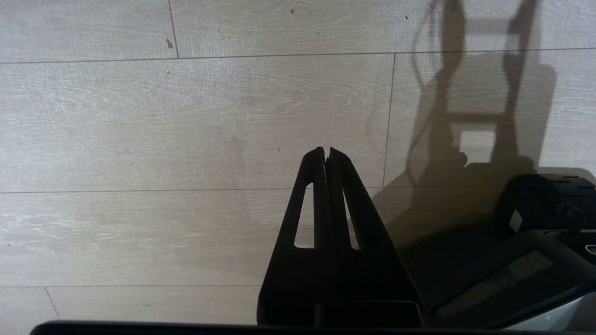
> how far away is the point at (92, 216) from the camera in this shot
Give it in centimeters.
approx. 50.3 cm
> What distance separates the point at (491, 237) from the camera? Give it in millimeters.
approx. 478 mm
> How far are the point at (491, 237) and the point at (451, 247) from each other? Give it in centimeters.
approx. 6.7 cm
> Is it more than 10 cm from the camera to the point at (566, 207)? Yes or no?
yes
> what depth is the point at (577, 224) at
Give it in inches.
approx. 12.2 in
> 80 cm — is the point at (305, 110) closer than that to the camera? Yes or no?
yes
